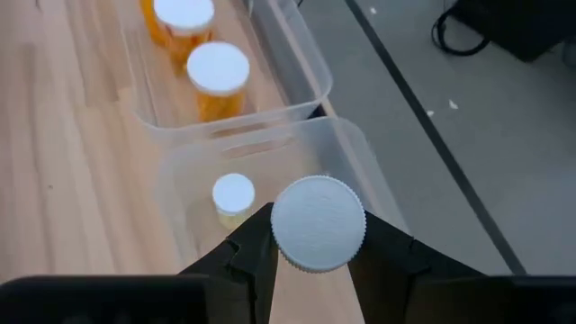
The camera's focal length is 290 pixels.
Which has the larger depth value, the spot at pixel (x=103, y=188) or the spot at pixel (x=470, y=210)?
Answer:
The spot at pixel (x=470, y=210) is the more distant one.
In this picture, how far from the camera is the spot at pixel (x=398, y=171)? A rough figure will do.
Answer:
Roughly 1.3 metres from the viewpoint.
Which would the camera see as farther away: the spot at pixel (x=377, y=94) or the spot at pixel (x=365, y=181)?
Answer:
The spot at pixel (x=377, y=94) is further away.
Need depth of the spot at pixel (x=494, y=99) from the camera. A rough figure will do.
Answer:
Maybe 1.6 metres.
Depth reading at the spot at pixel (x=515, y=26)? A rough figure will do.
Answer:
Somewhere near 1.6 metres.
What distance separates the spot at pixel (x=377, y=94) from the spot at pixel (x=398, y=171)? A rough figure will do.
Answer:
Around 0.4 metres.
